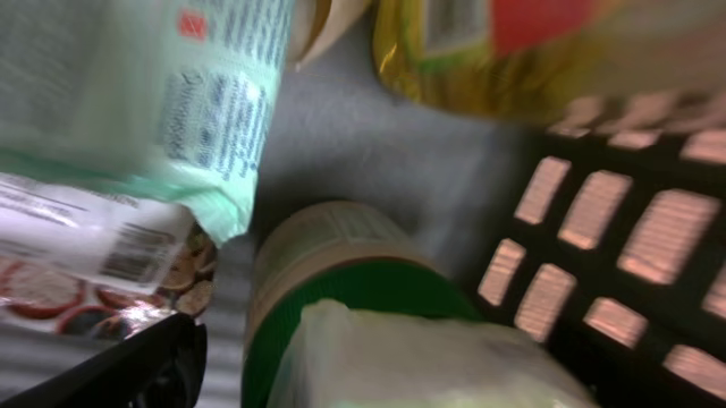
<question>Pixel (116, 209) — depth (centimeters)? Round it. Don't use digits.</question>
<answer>ten centimetres</answer>
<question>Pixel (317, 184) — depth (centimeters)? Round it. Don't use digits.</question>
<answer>fifteen centimetres</answer>
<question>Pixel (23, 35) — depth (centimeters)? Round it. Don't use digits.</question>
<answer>six centimetres</answer>
